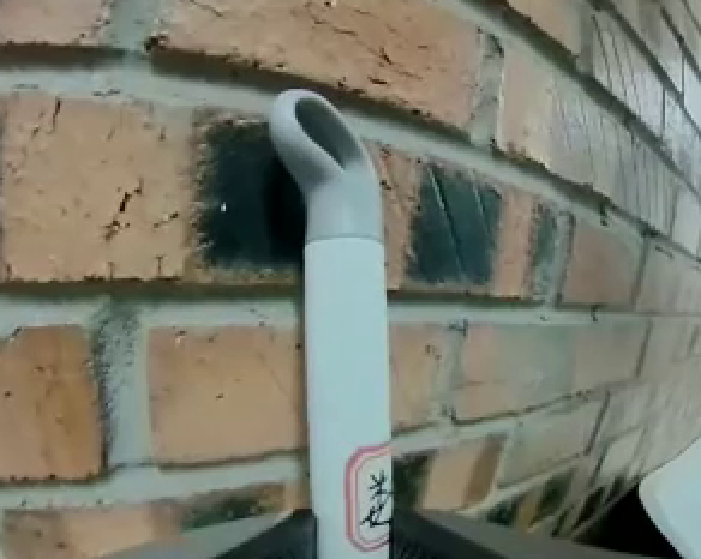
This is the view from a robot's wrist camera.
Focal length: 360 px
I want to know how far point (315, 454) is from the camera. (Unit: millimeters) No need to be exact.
94
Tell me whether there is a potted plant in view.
No, there isn't.
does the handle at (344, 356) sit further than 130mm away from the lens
no
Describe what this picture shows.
A white handle with a grey, looped end stands upright in front of a brick wall, with dark gripper parts visible at the bottom edge.
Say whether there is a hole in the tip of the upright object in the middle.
Yes, its tip has a hole in it.
